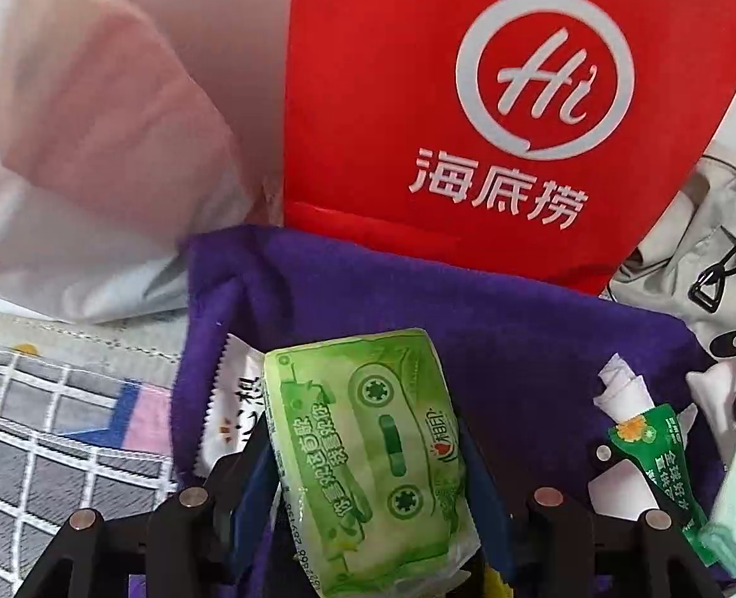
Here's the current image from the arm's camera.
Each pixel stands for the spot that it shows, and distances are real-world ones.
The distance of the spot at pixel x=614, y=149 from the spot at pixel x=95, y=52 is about 230 millimeters.
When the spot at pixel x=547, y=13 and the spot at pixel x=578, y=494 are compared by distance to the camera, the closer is the spot at pixel x=547, y=13.
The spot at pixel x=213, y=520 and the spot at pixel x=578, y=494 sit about 202 millimeters from each other.
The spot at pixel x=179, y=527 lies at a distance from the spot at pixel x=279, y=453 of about 35 millimeters.
